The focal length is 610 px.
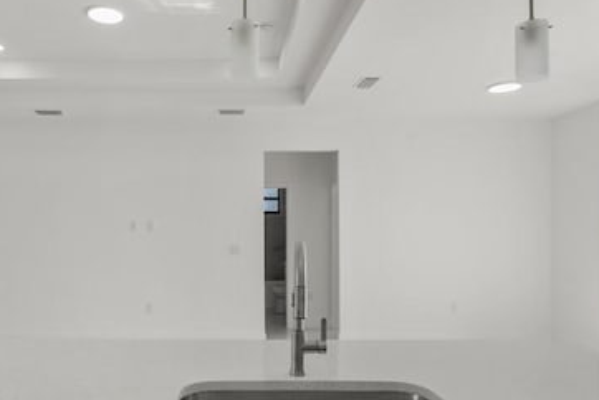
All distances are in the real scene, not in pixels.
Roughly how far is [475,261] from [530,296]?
2.11ft

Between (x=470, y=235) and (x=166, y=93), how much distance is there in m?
3.18

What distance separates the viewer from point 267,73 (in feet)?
15.2

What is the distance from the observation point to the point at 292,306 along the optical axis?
1.50 m

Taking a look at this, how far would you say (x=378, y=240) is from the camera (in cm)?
592

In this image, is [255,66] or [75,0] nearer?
[255,66]

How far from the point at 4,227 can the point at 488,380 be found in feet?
17.8

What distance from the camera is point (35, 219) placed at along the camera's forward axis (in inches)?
229

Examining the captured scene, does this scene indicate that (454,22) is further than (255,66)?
Yes

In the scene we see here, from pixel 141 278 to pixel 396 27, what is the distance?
372cm

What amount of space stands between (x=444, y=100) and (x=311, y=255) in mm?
3500

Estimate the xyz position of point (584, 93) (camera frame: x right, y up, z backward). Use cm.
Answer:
(222, 82, -476)

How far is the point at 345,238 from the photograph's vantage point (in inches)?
232

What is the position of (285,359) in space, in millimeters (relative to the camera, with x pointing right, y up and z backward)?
(-40, -461, -1734)

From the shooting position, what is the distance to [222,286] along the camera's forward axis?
19.3 feet

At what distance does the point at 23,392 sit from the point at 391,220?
482 cm

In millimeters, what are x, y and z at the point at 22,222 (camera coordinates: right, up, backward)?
(-2652, -218, -5817)

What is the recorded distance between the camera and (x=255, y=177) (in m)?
5.93

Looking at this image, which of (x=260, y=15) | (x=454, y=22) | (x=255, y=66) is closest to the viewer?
(x=255, y=66)

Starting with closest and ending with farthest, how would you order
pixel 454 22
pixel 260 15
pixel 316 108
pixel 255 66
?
pixel 255 66, pixel 454 22, pixel 260 15, pixel 316 108

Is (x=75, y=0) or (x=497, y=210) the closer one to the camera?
(x=75, y=0)

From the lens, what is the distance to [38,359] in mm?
1761

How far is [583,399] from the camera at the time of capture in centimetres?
132
